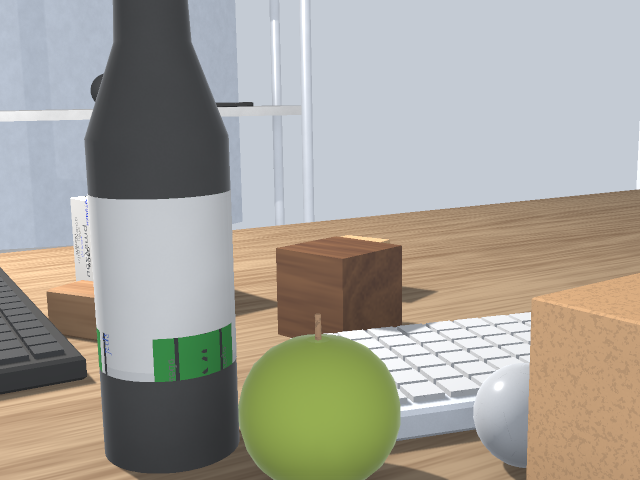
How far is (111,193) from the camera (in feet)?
1.05

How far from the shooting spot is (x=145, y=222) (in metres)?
0.32

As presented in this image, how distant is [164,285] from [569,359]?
157mm

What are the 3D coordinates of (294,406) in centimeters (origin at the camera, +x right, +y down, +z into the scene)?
(-0.9, 6.0, 29.3)

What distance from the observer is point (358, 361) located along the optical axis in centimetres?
30.6

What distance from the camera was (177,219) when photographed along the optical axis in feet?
1.05

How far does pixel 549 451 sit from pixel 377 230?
0.66m

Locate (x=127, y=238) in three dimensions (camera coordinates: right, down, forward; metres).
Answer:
(-0.076, -0.001, 0.320)

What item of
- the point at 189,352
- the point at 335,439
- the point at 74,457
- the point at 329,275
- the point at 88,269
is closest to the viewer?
the point at 335,439

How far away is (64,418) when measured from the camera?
1.303 ft

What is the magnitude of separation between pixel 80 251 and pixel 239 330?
0.19 metres

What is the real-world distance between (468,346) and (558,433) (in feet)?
0.52

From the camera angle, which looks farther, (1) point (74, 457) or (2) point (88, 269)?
(2) point (88, 269)

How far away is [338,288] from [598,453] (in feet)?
0.78

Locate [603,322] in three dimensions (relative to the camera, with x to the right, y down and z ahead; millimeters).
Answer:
(93, 27, 265)

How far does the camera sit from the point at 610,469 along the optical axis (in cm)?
27.0

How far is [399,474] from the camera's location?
332 mm

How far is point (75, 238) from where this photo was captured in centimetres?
66.5

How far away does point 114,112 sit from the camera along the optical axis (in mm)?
317

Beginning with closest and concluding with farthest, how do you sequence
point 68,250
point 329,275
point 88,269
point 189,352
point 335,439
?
point 335,439, point 189,352, point 329,275, point 88,269, point 68,250

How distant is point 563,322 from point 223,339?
0.14m

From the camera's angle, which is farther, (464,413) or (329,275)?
(329,275)
